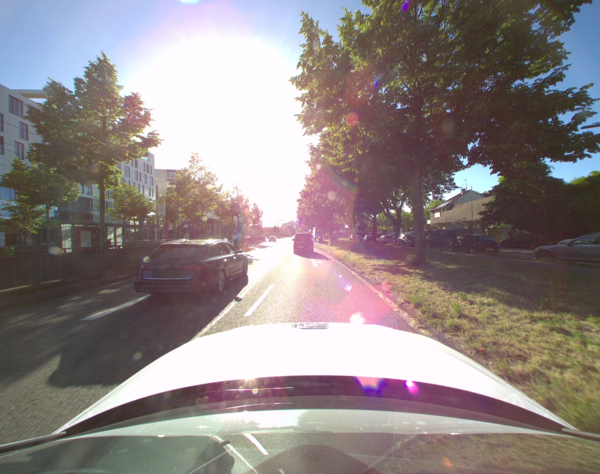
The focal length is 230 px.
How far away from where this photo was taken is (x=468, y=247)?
620 inches

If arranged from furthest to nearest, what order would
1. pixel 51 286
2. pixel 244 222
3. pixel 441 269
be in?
pixel 244 222 → pixel 441 269 → pixel 51 286

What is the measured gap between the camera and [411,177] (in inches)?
409

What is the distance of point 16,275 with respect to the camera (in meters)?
5.85

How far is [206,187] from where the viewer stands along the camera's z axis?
19.0 meters

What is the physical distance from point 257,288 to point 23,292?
558 cm

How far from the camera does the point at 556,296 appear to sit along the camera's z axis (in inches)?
185

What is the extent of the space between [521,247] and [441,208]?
27178 millimetres

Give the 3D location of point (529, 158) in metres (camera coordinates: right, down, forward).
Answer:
(6.75, -2.27, 6.62)

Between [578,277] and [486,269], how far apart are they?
7.30ft

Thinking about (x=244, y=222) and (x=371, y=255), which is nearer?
(x=371, y=255)

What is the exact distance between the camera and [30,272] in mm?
6161

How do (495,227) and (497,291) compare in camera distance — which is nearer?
(497,291)

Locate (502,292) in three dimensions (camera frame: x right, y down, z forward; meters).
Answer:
(4.61, 1.24, 5.18)

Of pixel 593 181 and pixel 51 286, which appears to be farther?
pixel 593 181

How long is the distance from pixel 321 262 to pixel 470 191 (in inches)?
1825

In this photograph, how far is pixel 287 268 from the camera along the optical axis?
37.4 feet

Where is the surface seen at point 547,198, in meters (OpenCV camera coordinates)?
(24.40, -3.76, 22.17)

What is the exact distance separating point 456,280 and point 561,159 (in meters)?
4.90

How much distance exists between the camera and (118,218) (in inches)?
1057

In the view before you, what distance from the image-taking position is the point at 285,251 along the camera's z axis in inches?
918

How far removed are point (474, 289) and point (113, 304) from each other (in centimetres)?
851

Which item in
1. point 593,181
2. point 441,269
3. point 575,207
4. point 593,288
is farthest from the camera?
point 593,181
